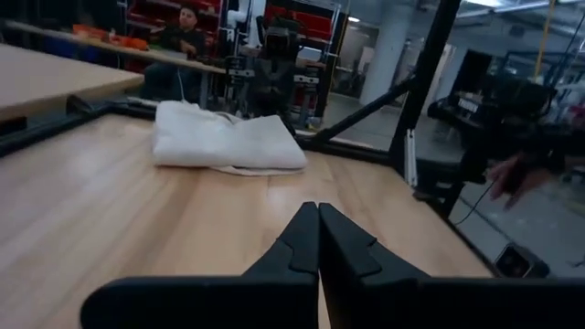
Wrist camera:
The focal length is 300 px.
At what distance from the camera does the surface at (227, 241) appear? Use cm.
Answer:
It's roughly 37.7 centimeters from the lens.
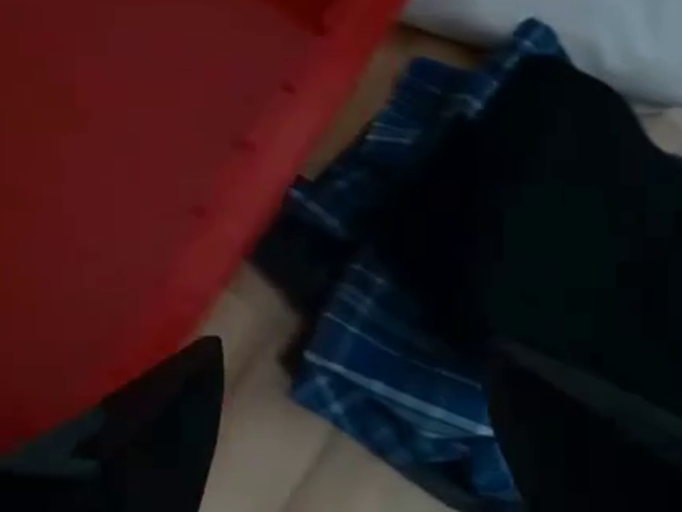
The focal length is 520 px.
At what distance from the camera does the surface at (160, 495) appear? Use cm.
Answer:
It's roughly 7.1 centimeters from the lens.
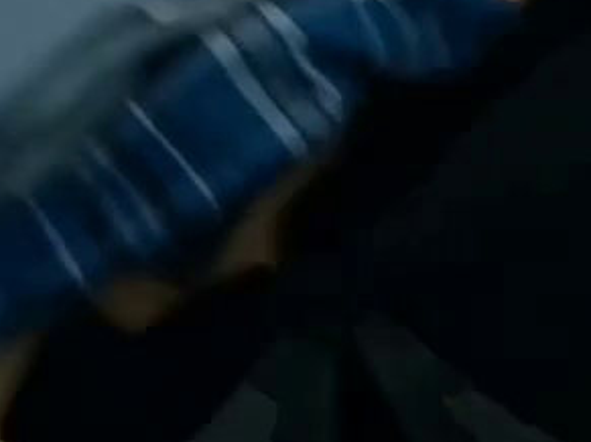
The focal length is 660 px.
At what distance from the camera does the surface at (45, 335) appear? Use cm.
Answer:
It's roughly 23.8 centimeters from the lens.
